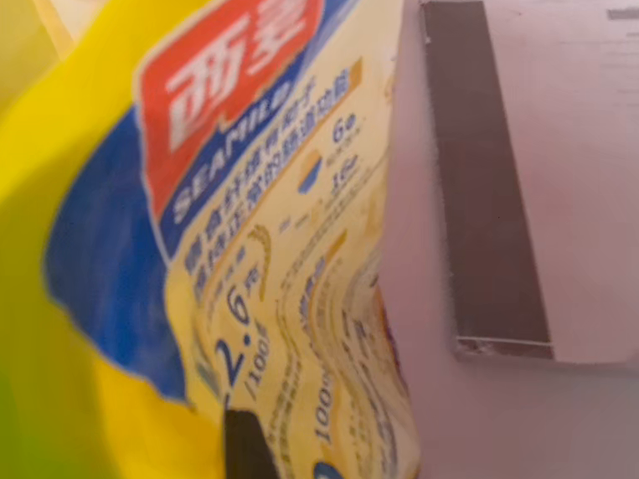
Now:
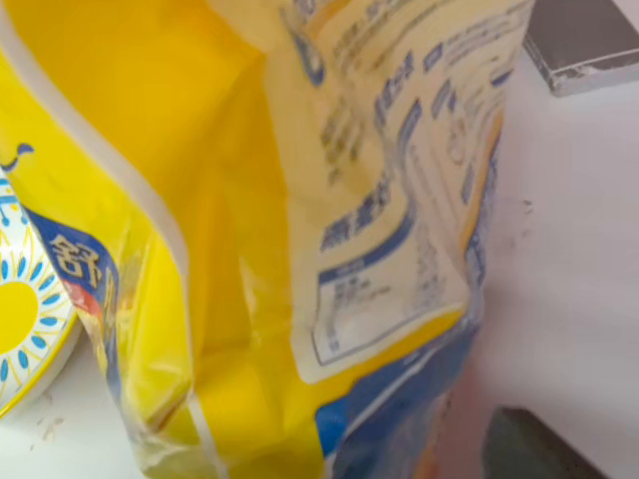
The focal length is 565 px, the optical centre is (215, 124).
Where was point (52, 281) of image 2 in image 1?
out of view
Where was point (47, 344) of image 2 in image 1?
out of view
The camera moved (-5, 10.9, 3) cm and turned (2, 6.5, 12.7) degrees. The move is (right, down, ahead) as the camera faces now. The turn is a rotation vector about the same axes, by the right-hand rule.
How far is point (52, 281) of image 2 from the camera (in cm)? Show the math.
Match in image 1: out of view, so can't triangulate
Estimated depth ~ 25.8 cm
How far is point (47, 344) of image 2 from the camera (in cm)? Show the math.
Match in image 1: out of view, so can't triangulate
Estimated depth ~ 24.1 cm
